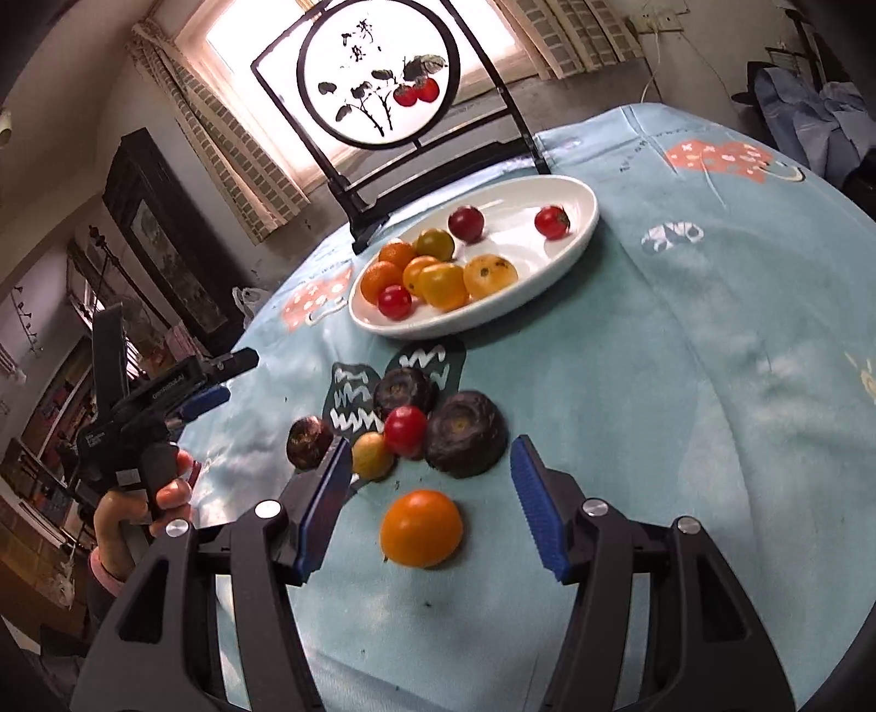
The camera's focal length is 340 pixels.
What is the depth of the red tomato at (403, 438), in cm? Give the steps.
Real size: about 2.9 cm
Opposite edges: (400, 456), (409, 406)
Apparent size = sqrt((409 - 400)^2 + (456 - 406)^2) = 51 px
Distance = focal length * real size / apparent size = 340 * 2.9 / 51 = 19.3 cm
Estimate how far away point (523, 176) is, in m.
0.445
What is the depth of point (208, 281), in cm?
138.8
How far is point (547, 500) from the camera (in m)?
0.081
